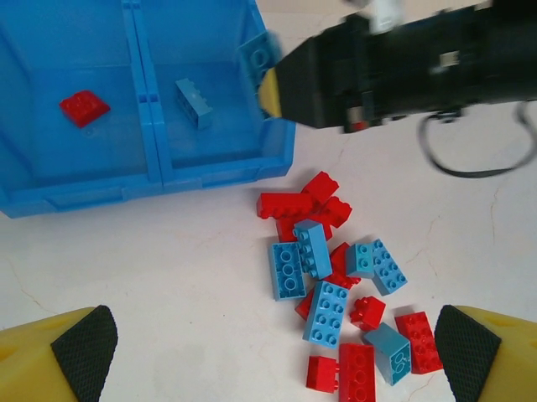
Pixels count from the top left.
**Question:** More than 87 millimetres wide: is that true of the long blue brick at (x=286, y=268)? Answer yes or no.
**Answer:** no

**Question:** Determine the distance from the small red lego at (x=82, y=108) to the long blue brick at (x=286, y=268). No need to be exact. Write numbers in words.
**Answer:** three hundred nineteen millimetres

**Question:** For a 29 millimetres opening, is the small red lego at (x=82, y=108) narrow enough? Answer yes or no.
**Answer:** no

